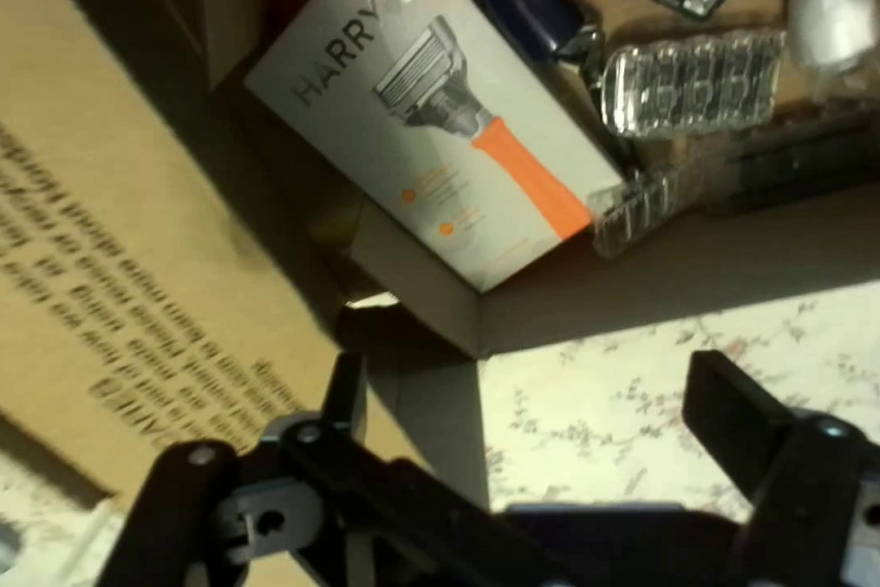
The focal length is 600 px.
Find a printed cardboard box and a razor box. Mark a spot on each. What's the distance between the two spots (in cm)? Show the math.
Printed cardboard box: at (79, 268), depth ≈ 14.8 cm
Razor box: at (415, 163), depth ≈ 33.3 cm
Gap in the image plane ≈ 10.6 cm
Depth gap = 33.3 - 14.8 = 18.5 cm
Distance = √(gap in the image plane² + depth gap²) = √(10.6² + 18.5²) = 21.3 cm
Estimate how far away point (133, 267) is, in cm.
15.1
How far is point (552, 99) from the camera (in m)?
0.305
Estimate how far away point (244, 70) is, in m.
0.323
